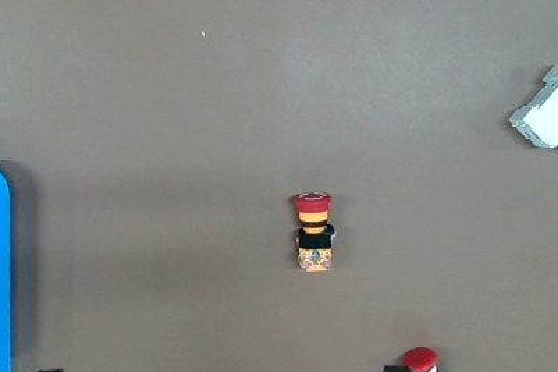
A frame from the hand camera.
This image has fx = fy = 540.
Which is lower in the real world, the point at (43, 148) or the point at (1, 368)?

The one that's lower is the point at (43, 148).

